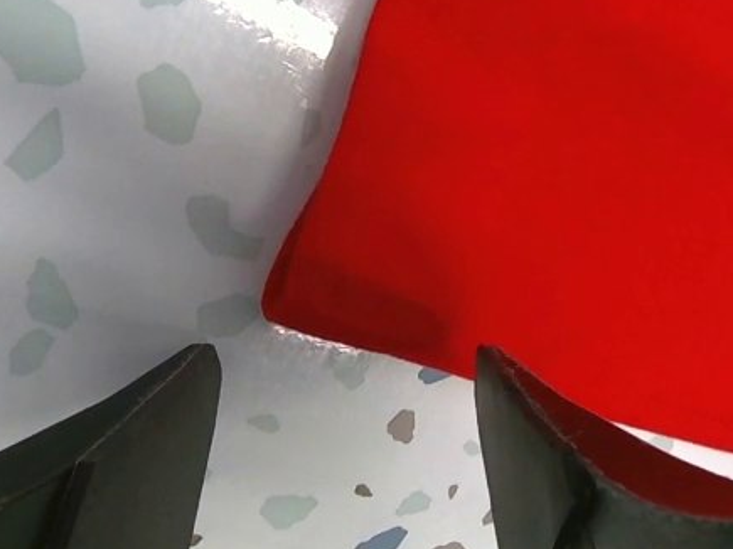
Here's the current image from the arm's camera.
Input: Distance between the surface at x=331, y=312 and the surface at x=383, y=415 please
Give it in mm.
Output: About 38 millimeters apart.
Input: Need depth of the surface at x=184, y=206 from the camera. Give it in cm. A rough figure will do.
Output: It's about 14 centimeters away.
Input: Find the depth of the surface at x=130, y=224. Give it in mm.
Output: It's about 136 millimeters away.
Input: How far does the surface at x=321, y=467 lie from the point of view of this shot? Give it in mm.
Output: 176 millimeters from the camera.
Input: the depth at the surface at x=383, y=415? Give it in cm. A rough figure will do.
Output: It's 18 centimeters away.
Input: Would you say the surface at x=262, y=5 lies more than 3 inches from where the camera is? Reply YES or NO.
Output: YES
